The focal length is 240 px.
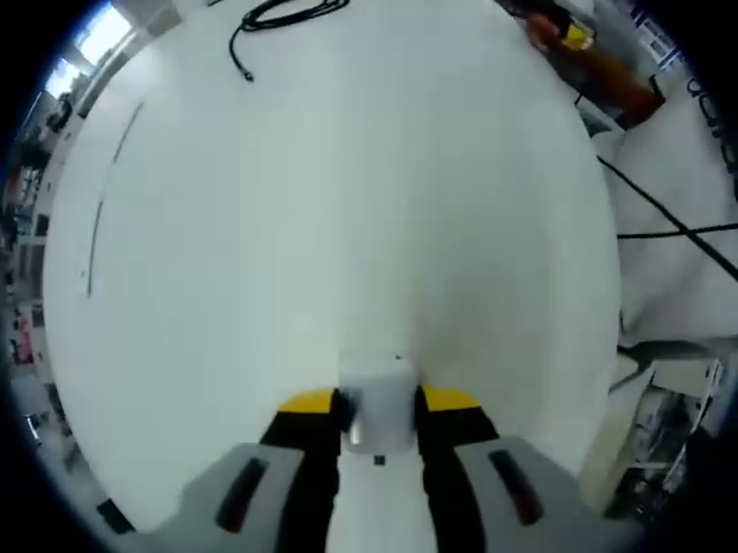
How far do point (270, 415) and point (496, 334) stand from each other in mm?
153

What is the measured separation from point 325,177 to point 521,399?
19.7cm

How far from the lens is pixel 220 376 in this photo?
131 mm

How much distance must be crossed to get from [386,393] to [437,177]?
12.4 centimetres

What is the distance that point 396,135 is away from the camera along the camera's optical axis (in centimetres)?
14.2

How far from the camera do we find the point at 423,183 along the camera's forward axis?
5.50 inches

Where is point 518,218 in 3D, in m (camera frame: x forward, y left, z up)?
(0.138, -0.095, 0.038)

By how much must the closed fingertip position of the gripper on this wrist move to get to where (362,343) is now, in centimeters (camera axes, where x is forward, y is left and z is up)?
(0.9, 0.4, 1.2)

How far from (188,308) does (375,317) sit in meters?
0.133

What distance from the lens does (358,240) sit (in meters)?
0.137

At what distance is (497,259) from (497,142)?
9.0 centimetres

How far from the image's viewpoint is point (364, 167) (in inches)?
5.53

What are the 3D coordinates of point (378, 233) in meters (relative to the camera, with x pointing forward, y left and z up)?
(0.137, -0.002, 0.024)

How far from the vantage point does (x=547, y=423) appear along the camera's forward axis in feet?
0.415

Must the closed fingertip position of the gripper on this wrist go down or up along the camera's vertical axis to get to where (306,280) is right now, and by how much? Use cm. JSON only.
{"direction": "up", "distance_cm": 4.8}

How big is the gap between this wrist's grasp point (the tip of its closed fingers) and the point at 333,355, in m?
0.023

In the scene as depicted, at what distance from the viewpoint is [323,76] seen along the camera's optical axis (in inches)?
5.82

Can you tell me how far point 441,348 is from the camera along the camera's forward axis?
13.2 centimetres

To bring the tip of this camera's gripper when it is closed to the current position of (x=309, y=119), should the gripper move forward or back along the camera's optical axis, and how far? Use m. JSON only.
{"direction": "forward", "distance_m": 0.020}

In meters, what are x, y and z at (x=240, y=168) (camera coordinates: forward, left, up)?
(0.142, 0.095, 0.076)

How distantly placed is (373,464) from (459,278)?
135 millimetres

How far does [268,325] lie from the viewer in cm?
13.4
